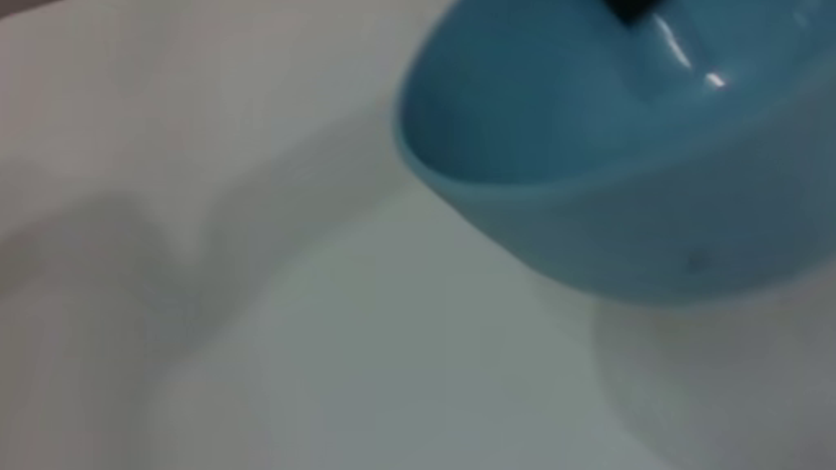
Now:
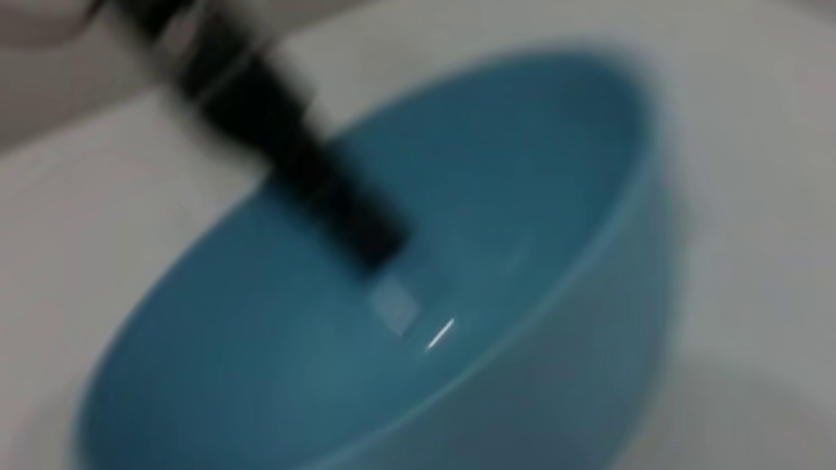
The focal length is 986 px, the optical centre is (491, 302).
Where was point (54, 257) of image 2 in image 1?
[333, 43]
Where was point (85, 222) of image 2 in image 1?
[365, 11]
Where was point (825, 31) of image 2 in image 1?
out of view
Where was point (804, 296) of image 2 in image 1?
out of view
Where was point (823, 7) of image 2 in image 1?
out of view
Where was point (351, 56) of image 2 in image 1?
out of view
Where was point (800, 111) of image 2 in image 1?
out of view
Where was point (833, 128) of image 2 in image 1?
out of view
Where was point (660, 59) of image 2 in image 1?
out of view
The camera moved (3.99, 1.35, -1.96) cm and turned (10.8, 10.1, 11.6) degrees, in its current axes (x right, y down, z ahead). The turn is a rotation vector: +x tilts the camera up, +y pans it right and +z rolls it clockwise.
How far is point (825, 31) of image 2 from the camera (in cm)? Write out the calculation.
Same point in image 1: out of view, so can't triangulate
Depth: about 51.4 cm
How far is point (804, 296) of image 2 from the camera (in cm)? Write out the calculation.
Same point in image 1: out of view, so can't triangulate
Depth: about 37.5 cm
